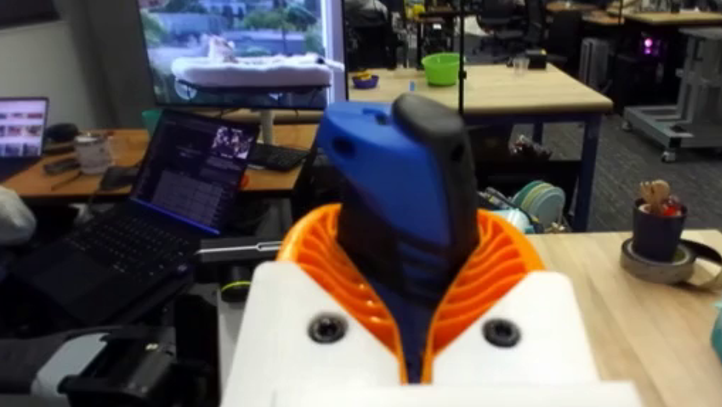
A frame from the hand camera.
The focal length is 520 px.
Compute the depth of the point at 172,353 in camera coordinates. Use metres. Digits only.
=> 0.40
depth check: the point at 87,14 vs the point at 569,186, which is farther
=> point at 87,14
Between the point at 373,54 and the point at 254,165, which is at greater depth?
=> point at 373,54
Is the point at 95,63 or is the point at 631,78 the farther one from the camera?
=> point at 631,78
